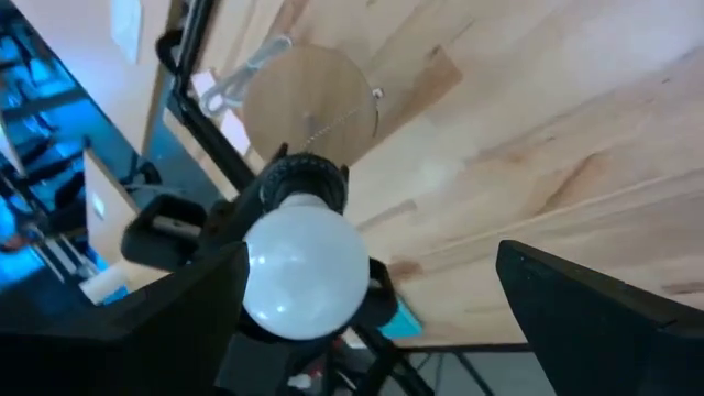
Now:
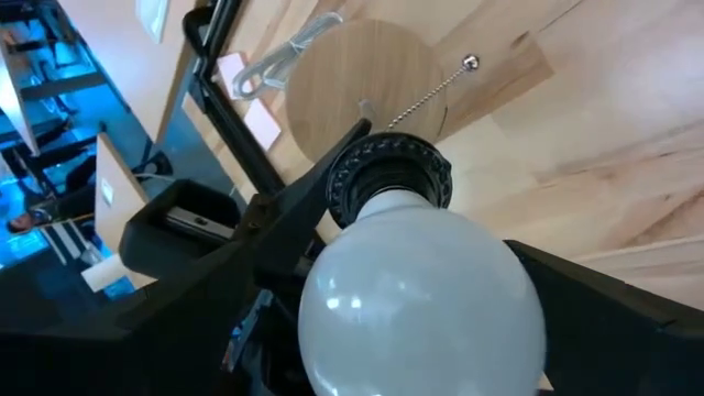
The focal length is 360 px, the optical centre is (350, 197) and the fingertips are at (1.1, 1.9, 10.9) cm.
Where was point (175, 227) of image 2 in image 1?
[161, 230]
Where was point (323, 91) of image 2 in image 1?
[274, 108]
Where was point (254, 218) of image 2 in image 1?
[215, 220]
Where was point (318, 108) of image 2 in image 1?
[271, 121]
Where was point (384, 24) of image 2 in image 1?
[319, 50]
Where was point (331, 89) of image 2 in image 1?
[280, 106]
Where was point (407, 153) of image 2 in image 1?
[311, 167]
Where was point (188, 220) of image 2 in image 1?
[169, 224]
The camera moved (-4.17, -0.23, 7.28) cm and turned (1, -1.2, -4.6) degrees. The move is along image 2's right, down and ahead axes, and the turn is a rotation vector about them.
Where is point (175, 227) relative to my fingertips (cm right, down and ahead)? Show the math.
In image 1: (161, 230)
Lens distortion: small
Without the rotation = (161, 230) rotated by (-1, 1.2, 4.6) degrees = (168, 221)
Parallax in x = 168 − 175 = -7 px, too small to triangulate
Depth by eye ≈ 16.0 cm
Right of the camera = (x − centre x) × depth / focal length = (175 − 350) × 16.0 / 360 = -7.8 cm
Down from the camera = (y − centre y) × depth / focal length = (227 − 197) × 16.0 / 360 = 1.3 cm
Offset = (right, down, depth) − fingertips = (-7.8, 1.3, 16.0) − (1.1, 1.9, 10.9) = (-8.9, -0.6, 5.1) cm
Between the fingers? no
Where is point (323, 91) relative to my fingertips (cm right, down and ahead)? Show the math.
In image 1: (274, 108)
Lens distortion: small
Without the rotation = (274, 108) rotated by (-1, 1.2, 4.6) degrees = (289, 110)
Parallax in x = 289 − 323 = -34 px
Pixels from centre = 289 − 350 = -61 px
Depth = (focal length × move right − pixels from centre × move ahead) / parallax = (360 × (-4.17) − (-61) × 7.28) / (-34) = (-1501.2 − (-444.08)) / (-34) = -1057.12 / (-34) = 31.1 cm
Right of the camera = (x − centre x) × depth / focal length = (323 − 350) × 31.1 / 360 = -2.3 cm
Down from the camera = (y − centre y) × depth / focal length = (91 − 197) × 31.1 / 360 = -9.2 cm
Offset = (right, down, depth) − fingertips = (-2.3, -9.2, 31.1) − (1.1, 1.9, 10.9) = (-3.4, -11.1, 20.2) cm
Between the fingers? no
